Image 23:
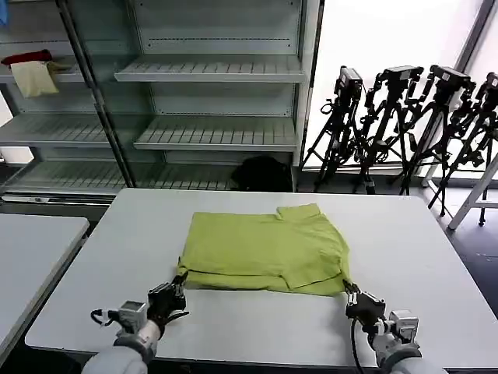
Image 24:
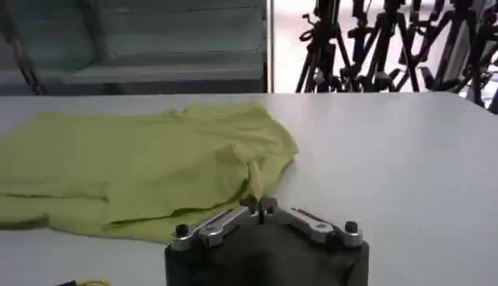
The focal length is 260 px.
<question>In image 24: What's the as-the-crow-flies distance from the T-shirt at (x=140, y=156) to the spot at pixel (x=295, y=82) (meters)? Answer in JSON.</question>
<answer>{"answer_m": 1.207}</answer>
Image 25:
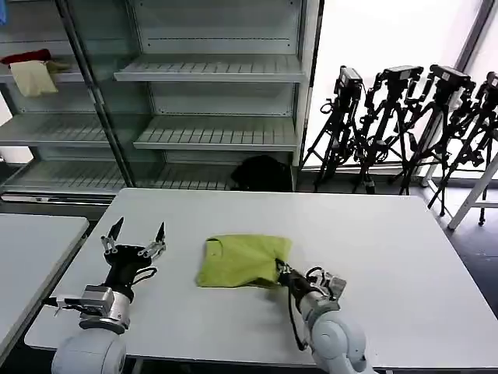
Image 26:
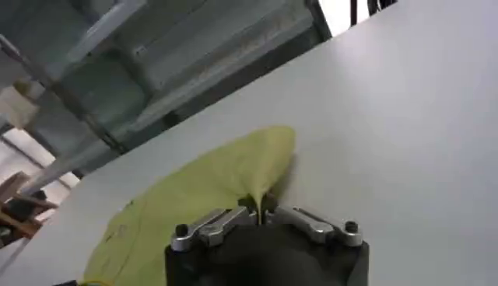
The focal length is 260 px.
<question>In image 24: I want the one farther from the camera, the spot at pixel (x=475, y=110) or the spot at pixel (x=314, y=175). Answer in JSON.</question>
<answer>{"answer": "spot at pixel (x=475, y=110)"}</answer>
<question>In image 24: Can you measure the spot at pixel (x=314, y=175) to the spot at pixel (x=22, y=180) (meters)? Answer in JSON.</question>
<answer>{"answer_m": 0.373}</answer>
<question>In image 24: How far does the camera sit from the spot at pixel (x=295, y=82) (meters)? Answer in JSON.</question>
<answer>{"answer_m": 1.437}</answer>
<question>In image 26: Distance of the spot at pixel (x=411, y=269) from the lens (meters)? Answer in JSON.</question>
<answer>{"answer_m": 0.149}</answer>
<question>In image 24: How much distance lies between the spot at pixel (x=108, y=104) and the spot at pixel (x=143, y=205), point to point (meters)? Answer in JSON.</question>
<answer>{"answer_m": 0.410}</answer>
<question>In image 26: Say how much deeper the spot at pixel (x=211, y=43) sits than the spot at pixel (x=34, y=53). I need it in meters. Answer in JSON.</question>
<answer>{"answer_m": 0.341}</answer>
